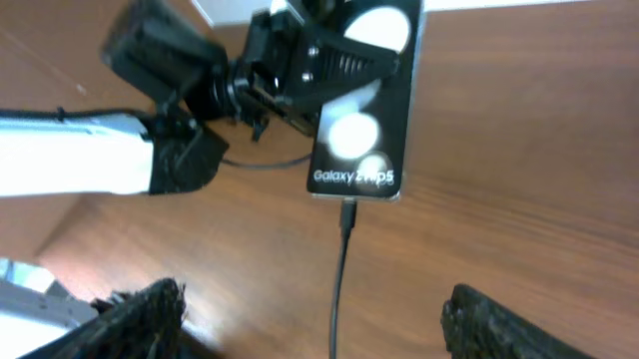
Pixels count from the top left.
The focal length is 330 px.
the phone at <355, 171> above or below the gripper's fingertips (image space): above
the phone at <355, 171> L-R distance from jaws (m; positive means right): +0.025
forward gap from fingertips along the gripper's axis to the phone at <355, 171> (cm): 12.6
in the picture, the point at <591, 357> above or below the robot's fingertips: below
